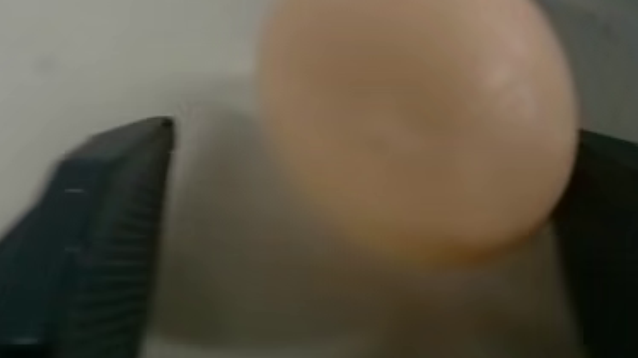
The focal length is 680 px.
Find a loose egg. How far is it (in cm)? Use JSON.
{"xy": [422, 91], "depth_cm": 7.9}
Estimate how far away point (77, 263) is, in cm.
6.6
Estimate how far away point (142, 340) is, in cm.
8.5
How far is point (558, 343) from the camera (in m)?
0.086
